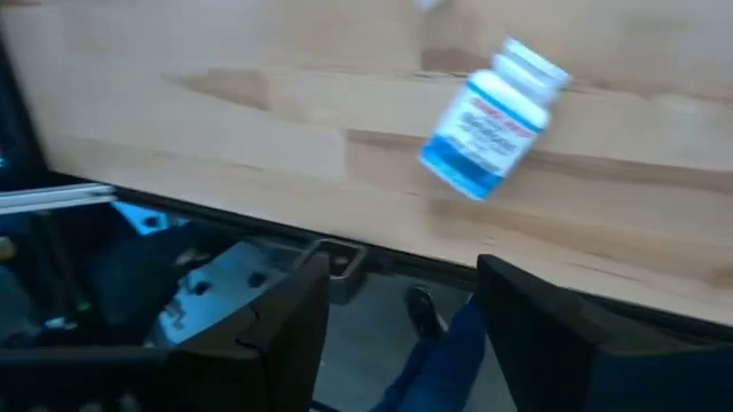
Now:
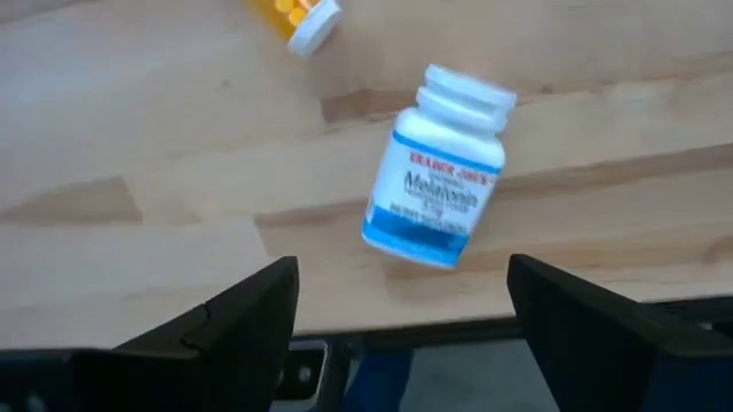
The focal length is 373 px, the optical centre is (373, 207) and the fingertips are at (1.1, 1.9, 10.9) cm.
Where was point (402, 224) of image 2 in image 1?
[449, 151]
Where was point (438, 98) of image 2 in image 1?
[507, 62]
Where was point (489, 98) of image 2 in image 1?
[547, 70]
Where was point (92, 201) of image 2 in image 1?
[236, 85]
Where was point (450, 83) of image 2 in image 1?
[520, 52]
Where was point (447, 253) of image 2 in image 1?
[477, 186]
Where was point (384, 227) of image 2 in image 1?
[435, 149]
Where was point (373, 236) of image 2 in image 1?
[425, 156]
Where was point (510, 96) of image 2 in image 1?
[565, 74]
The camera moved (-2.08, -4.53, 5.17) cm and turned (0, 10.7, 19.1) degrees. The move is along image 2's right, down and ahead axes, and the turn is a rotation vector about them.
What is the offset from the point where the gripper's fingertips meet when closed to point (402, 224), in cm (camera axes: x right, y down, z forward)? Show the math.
Match in image 1: (449, 151)
Lens distortion: small
Corrected for the turn = (449, 151) rotated by (0, -10.7, -19.1) degrees = (358, 142)
Disparity in y = 142 - 224 = -82 px
Pixels from centre = 142 - 207 = -65 px
Depth = (focal length * move down - pixels from centre * move ahead) / disparity = (373 * (-4.53) - (-65) * 5.17) / (-82) = (-1689.69 - (-336.05)) / (-82) = -1353.64 / (-82) = 16.5 cm
Right of the camera = (x - centre x) * depth / focal length = (402 - 373) * 16.5 / 373 = 1.3 cm
Down from the camera = (y - centre y) * depth / focal length = (224 - 207) * 16.5 / 373 = 0.8 cm
Offset = (right, down, depth) - fingertips = (1.3, 0.8, 16.5) - (1.1, 1.9, 10.9) = (0.2, -1.1, 5.6) cm
Between the fingers? no
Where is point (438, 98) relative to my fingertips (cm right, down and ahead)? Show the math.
Match in image 1: (507, 62)
Lens distortion: small
Corrected for the turn = (507, 62) rotated by (0, -10.7, -19.1) degrees = (382, 44)
Disparity in x = 382 - 438 = -56 px
Pixels from centre = 382 - 373 = 9 px
Depth = (focal length * move right - pixels from centre * move ahead) / disparity = (373 * (-2.08) - 9 * 5.17) / (-56) = (-775.84 - 46.53) / (-56) = -822.37 / (-56) = 14.7 cm
Right of the camera = (x - centre x) * depth / focal length = (438 - 373) * 14.7 / 373 = 2.6 cm
Down from the camera = (y - centre y) * depth / focal length = (98 - 207) * 14.7 / 373 = -4.3 cm
Offset = (right, down, depth) - fingertips = (2.6, -4.3, 14.7) - (1.1, 1.9, 10.9) = (1.5, -6.2, 3.8) cm
Between the fingers? no
